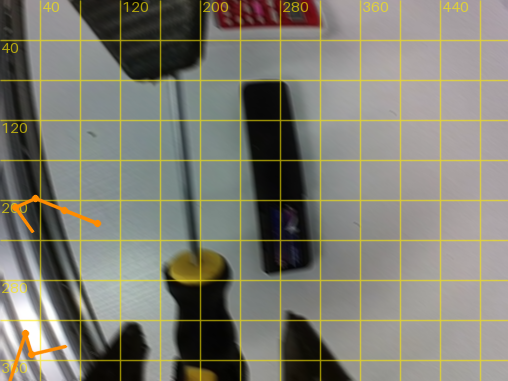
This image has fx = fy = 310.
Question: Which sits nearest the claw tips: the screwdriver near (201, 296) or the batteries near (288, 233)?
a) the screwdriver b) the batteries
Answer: a

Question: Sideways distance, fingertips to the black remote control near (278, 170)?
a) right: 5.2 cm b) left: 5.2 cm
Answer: a

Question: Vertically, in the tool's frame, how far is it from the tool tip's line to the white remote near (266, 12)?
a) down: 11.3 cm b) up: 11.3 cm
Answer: b

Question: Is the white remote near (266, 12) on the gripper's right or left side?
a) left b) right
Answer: b

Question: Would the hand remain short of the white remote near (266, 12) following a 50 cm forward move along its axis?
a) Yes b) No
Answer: b

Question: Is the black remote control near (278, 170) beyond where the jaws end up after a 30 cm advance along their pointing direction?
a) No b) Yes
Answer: a

